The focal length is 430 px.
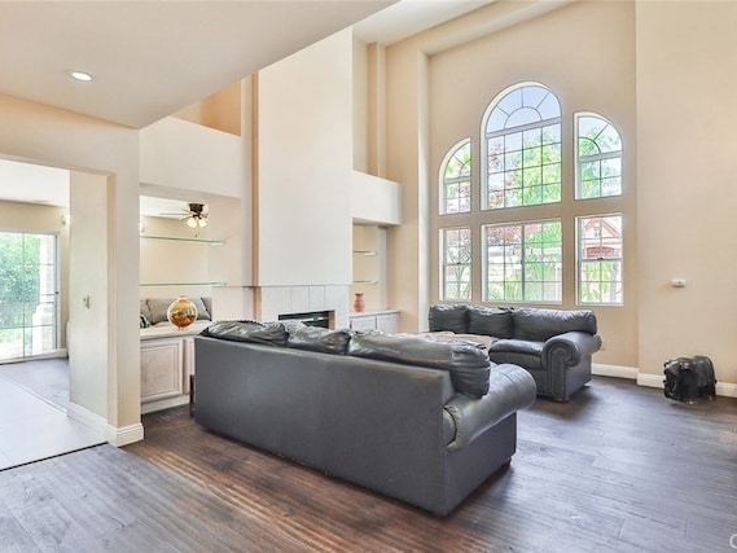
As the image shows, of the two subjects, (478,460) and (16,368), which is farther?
(16,368)

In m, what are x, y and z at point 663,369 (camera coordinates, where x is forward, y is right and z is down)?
(4.86, 3.44, 1.09)

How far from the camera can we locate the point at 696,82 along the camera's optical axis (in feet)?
15.8

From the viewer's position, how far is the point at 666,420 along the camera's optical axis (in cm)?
385

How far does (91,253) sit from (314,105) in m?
3.27

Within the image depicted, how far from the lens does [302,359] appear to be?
295cm

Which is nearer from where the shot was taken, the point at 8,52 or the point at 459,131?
the point at 8,52

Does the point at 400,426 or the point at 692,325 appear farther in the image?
the point at 692,325

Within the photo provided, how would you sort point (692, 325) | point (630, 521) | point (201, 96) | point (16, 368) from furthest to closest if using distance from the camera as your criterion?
point (16, 368), point (692, 325), point (201, 96), point (630, 521)

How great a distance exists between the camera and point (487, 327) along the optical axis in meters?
5.70

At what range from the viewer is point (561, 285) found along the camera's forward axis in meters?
6.23

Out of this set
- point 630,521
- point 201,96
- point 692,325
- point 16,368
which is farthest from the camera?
point 16,368

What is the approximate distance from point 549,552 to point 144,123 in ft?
13.1

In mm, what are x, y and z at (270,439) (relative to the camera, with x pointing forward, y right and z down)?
(3199, -721, 1203)

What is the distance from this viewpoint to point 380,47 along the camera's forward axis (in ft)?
26.1

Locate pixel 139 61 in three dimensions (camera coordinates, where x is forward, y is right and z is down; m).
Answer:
(2.46, -1.28, -1.20)

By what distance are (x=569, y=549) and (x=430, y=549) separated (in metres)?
0.67

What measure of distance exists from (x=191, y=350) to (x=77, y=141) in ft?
7.32

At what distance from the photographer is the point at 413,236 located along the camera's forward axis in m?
7.56

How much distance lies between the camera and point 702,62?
477 centimetres

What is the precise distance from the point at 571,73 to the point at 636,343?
12.9 feet

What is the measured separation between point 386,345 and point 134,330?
231cm

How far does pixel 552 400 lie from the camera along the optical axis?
452cm
